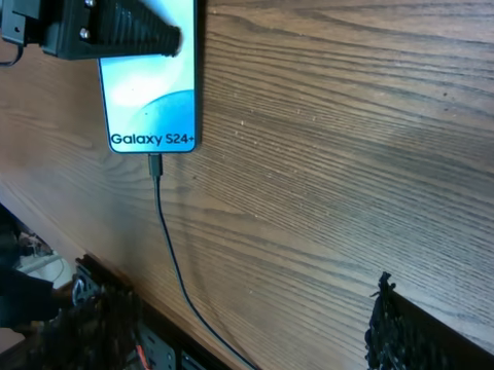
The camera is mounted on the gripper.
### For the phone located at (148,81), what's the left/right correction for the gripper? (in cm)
Left: 9.0cm.

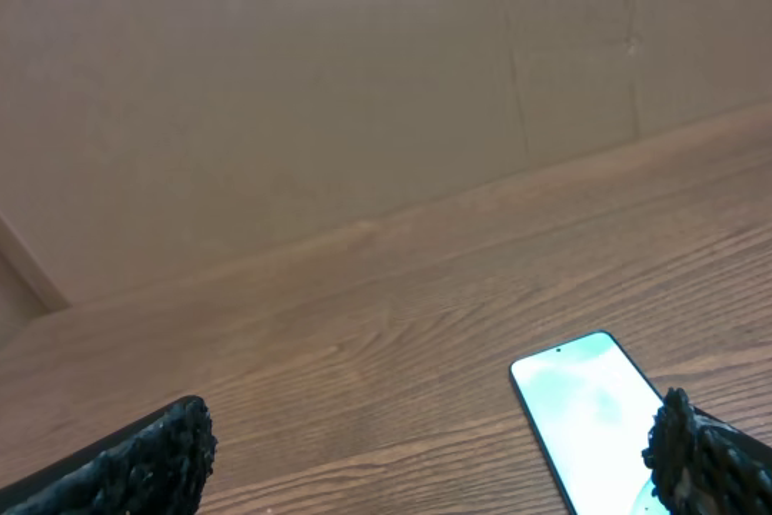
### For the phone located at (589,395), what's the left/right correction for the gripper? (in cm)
Right: 9.2cm.

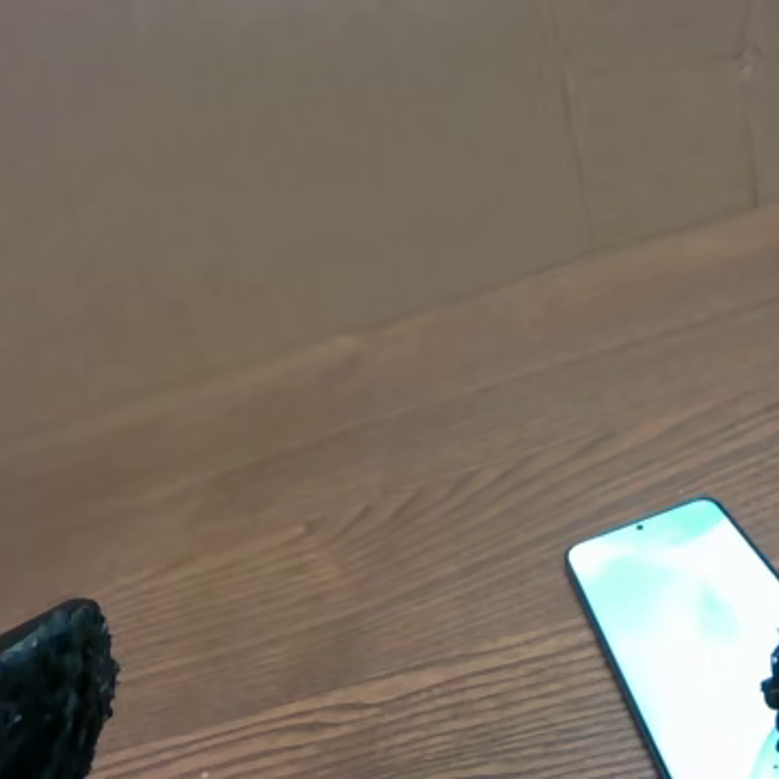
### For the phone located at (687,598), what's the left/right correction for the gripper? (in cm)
Right: 9.3cm.

